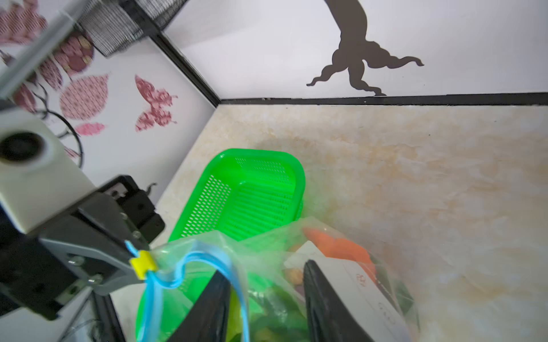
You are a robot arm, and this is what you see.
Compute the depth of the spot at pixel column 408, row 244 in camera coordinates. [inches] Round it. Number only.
11

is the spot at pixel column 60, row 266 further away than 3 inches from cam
yes

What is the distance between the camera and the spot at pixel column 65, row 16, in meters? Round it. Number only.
0.48

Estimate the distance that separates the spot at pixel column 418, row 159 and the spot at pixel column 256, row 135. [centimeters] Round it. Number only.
40

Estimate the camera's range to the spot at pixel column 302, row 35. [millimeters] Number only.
431

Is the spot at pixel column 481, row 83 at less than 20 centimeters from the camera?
no

